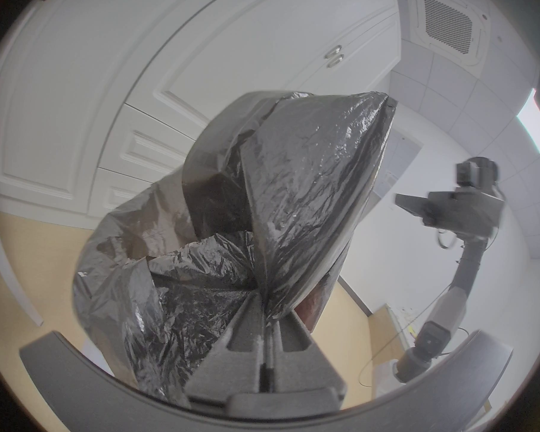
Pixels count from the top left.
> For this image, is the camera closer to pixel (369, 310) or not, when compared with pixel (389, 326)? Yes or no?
no
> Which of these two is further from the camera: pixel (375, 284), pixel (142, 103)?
pixel (375, 284)
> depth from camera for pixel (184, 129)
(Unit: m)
0.36
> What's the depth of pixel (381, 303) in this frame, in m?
1.68
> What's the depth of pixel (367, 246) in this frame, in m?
1.90
